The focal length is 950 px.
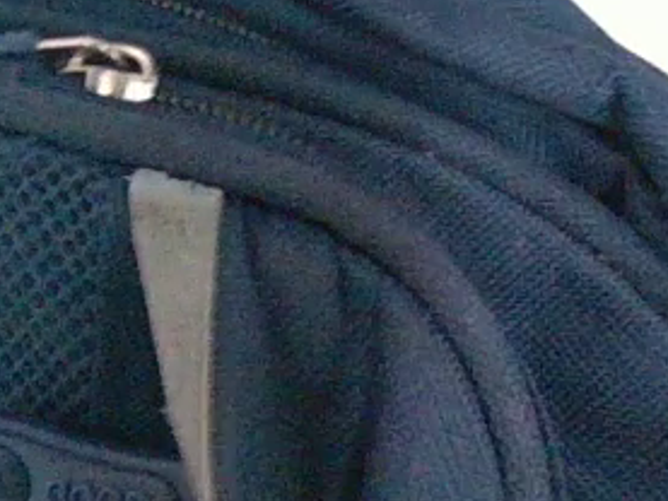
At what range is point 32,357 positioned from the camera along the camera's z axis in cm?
9.3

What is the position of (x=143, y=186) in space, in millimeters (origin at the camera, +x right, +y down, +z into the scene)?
(-18, -6, 91)

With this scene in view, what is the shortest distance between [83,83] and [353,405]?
4.4 centimetres

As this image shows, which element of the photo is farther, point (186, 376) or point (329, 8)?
point (329, 8)

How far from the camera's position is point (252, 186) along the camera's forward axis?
89 mm

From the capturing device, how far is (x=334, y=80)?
0.336ft

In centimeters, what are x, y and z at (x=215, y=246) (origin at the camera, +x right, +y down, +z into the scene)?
(-1.1, 0.0, 8.8)

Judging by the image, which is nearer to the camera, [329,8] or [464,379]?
[464,379]

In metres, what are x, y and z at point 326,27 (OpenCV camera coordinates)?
(-0.001, -0.025, 0.106)

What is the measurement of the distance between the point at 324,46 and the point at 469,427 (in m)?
0.047

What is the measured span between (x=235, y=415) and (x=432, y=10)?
5.0 cm

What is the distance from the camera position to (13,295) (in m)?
0.094

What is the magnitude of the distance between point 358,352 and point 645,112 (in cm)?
4.0

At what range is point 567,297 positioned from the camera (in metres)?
0.092

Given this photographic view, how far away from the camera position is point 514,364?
84 mm

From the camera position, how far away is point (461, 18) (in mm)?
104

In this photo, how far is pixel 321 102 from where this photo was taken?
0.331 ft

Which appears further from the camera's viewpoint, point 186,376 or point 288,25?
point 288,25

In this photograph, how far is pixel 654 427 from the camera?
0.089 meters

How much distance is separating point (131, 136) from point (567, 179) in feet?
0.146
